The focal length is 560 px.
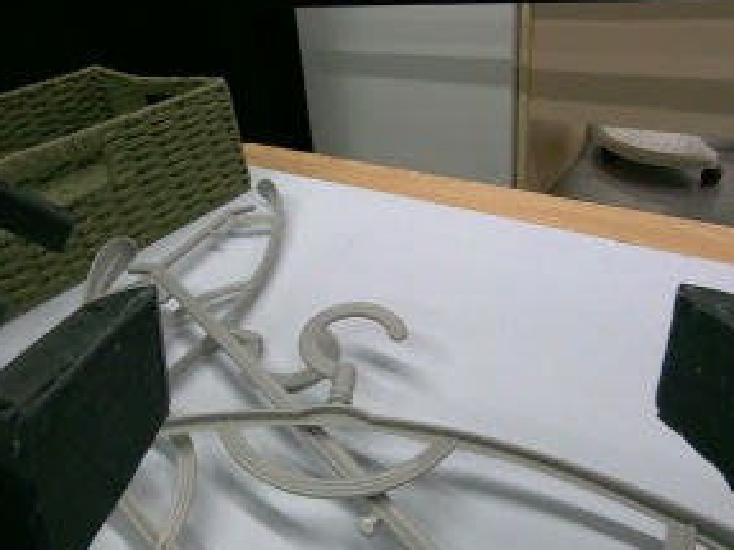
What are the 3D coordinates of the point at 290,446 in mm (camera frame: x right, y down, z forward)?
(-42, 94, 305)

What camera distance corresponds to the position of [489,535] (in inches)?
9.83

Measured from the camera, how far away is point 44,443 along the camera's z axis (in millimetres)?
61

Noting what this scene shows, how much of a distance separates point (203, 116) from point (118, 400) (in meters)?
0.507

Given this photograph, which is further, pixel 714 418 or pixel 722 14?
pixel 722 14

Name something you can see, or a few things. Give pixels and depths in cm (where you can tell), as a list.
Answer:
- hangers (320, 418)
- basket (116, 147): 47.6 cm

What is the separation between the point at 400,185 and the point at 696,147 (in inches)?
57.64

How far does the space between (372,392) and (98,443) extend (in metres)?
0.266

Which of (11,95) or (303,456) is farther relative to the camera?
(11,95)

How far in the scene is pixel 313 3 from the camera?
1.367 meters

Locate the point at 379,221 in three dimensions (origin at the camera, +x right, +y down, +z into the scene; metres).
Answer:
(0.011, -0.049, 0.509)

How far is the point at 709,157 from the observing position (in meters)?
1.628

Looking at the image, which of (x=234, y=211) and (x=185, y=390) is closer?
(x=185, y=390)

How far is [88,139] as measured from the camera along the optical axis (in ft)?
1.495

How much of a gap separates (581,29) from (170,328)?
4.145 ft

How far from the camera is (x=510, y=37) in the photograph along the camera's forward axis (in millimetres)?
1384

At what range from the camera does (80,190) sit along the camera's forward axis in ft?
1.546

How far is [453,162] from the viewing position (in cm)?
163.9
